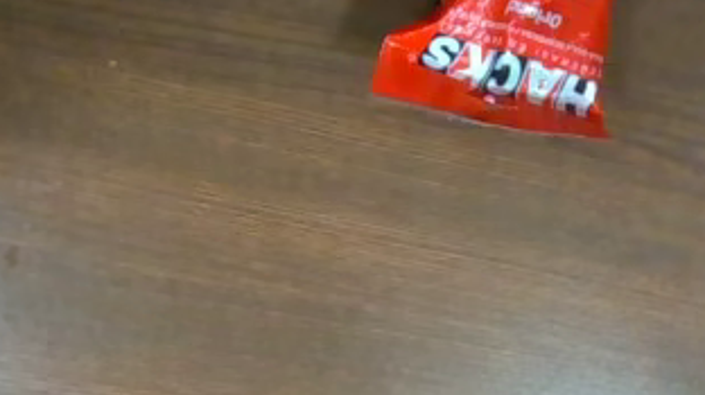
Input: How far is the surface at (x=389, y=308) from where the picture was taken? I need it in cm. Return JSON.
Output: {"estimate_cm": 38.2}
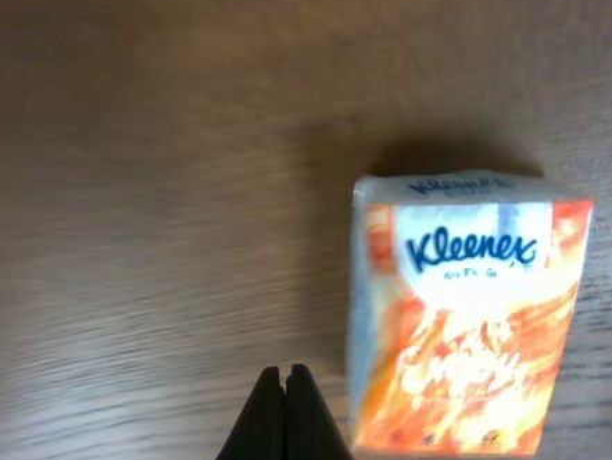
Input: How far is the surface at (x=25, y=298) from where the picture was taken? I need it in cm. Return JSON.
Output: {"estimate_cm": 16.6}
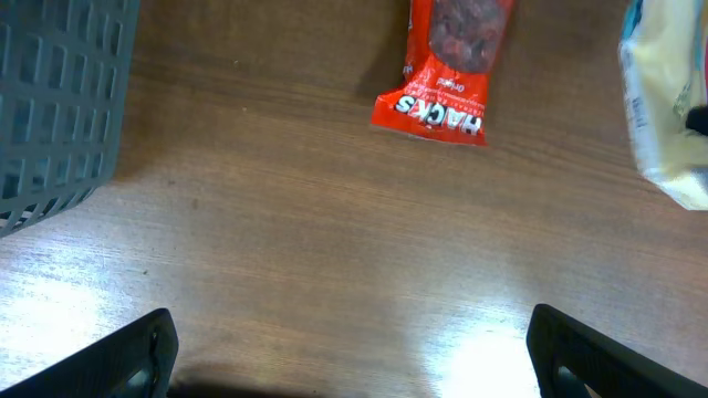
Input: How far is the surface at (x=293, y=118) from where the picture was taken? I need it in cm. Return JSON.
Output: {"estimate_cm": 36.4}
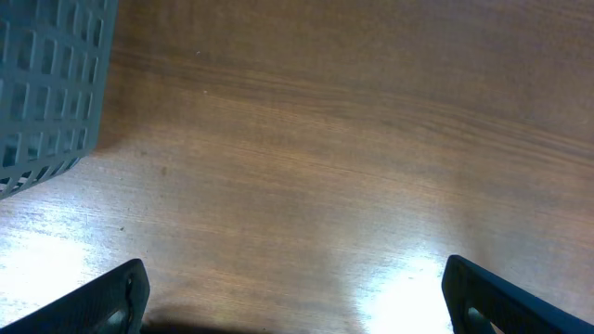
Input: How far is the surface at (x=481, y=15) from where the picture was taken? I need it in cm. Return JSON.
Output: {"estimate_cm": 36.8}
